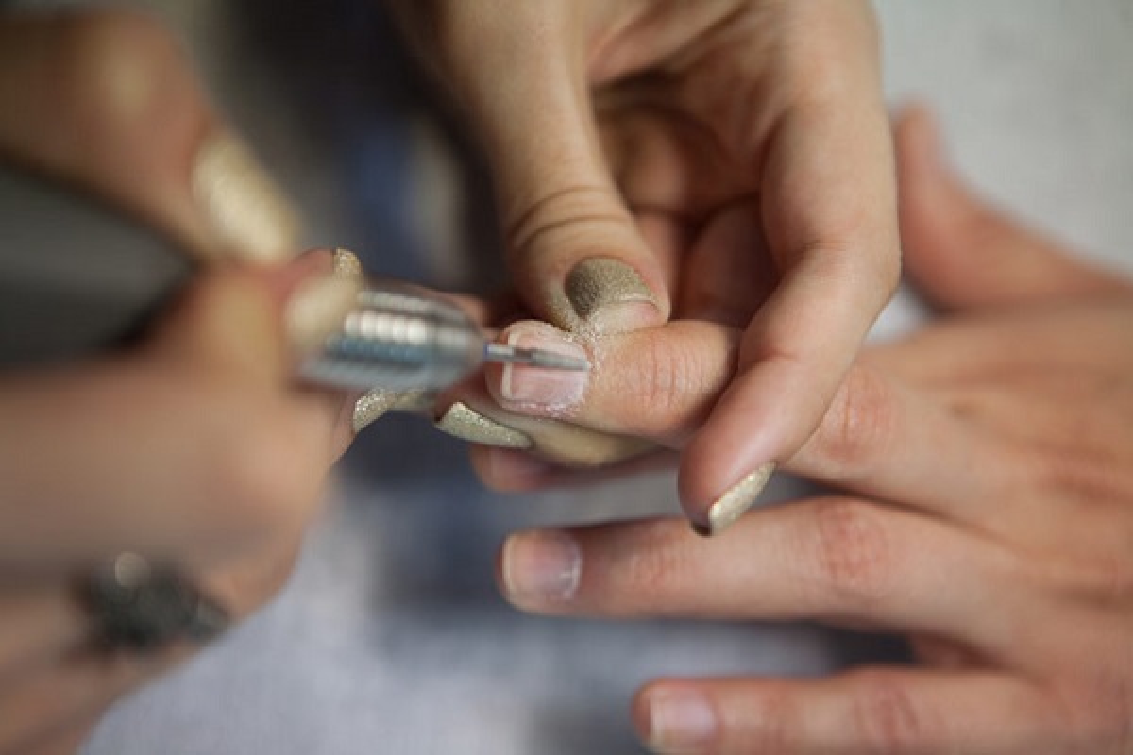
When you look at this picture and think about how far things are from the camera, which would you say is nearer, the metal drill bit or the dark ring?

The dark ring is closer to the camera.

